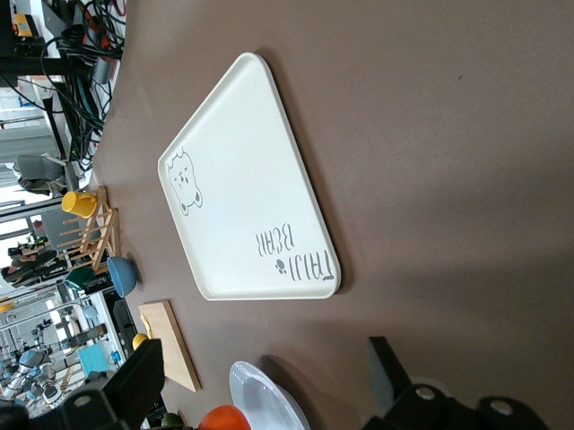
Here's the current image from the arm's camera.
In camera coordinates, pixel 166,300 has a depth of 0.87 m.
From the viewpoint of this photo, pixel 77,270 is 1.14 m away.
The real-world distance between pixel 265,47 and pixel 334,333 is approximately 0.31 m.
The distance between the camera and pixel 265,47 comes out to 0.34 m.
